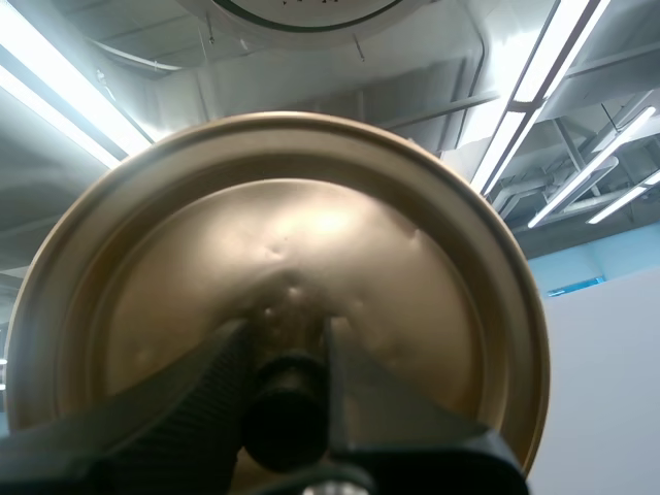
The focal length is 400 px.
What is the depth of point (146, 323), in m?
0.140
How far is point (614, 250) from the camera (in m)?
4.577
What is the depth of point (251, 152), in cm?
13.8
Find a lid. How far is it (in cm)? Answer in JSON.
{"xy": [283, 221], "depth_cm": 14.4}
